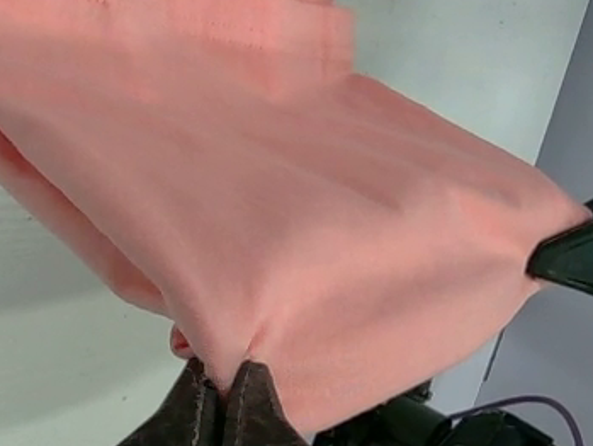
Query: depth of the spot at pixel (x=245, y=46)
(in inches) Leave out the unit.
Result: 11.8
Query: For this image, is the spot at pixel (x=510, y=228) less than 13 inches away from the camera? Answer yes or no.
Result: Yes.
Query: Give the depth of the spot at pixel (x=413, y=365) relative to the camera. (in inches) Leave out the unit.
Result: 8.5
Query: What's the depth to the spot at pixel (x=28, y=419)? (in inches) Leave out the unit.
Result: 11.6
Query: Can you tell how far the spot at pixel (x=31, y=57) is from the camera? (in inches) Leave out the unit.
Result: 8.2
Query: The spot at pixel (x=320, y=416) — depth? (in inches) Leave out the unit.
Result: 6.9
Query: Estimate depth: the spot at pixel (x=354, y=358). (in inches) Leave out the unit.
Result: 7.3
